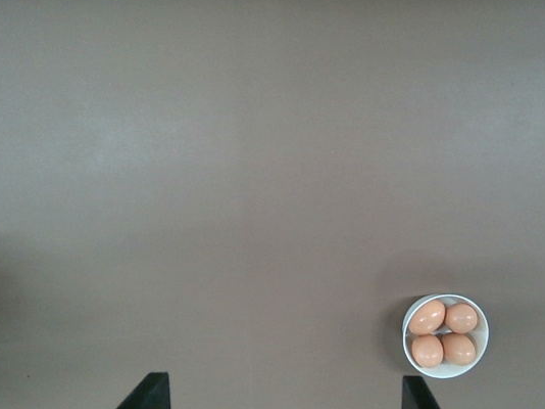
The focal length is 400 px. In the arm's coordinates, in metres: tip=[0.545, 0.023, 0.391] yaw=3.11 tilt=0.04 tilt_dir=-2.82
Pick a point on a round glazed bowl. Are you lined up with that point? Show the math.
Round glazed bowl: pixel (446, 369)
Spot straight below the gripper: (294, 254)
Error right in the image: about 0.206 m
Error up in the image: about -0.160 m
Image right, in the arm's axes = (cos(yaw), sin(yaw)) = (cos(3.11), sin(3.11)) = (-1.000, 0.032)
Image up, in the arm's axes = (-sin(yaw), cos(yaw)) = (-0.032, -1.000)
Move = error right * image right + error up * image up = 0.206 * (-1.000, 0.032) + (-0.160) * (-0.032, -1.000) = (-0.201, 0.167) m
Target = tip + move = (0.545, 0.023) + (-0.201, 0.167) = (0.344, 0.190) m
Length of the move = sqrt((-0.201)^2 + 0.167^2) = 0.261 m
Lined up (within 0.02 m)? 0.261 >= 0.02, so no
